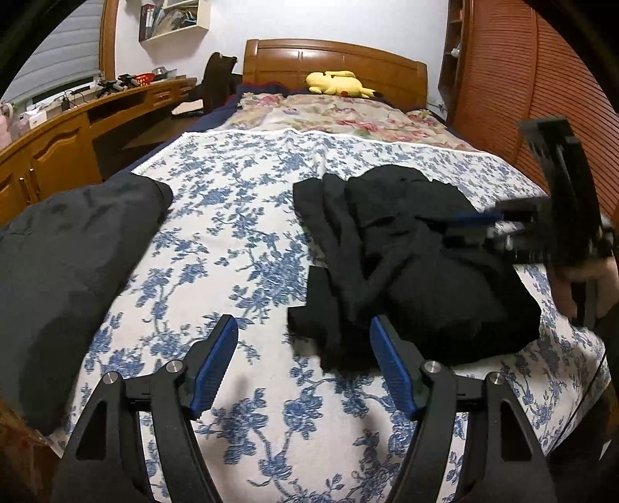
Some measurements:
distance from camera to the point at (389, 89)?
53.7in, roughly.

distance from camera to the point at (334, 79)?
49.0in, roughly.

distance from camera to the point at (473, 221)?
6.6in, roughly.

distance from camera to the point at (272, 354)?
6.4in, roughly.

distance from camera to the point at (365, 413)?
5.1in, roughly.

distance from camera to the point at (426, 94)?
56.6in, roughly.

